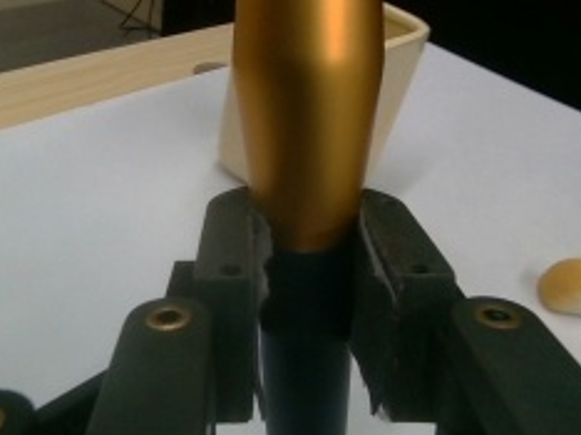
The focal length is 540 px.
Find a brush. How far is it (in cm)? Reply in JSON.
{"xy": [577, 289], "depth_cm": 28.6}
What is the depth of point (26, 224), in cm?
26.8
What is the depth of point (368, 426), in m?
0.218
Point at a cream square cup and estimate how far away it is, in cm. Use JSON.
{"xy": [410, 43], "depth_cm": 27.0}
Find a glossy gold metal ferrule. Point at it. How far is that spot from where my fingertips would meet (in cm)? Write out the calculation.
Where the fingertips would meet: at (297, 235), depth ≈ 11.4 cm
Glossy gold metal ferrule: at (306, 38), depth ≈ 7.2 cm
Forward = object depth - fingertip depth = 7.2 - 11.4 = -4.2 cm
Right of the fingertips ≈ -0.2 cm
Down from the fingertips ≈ -2.9 cm
Straight-line distance = √(forward² + right² + down²) = √((-4.2)² + (-0.2)² + (-2.9)²) = 5.1 cm
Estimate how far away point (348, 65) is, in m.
0.073
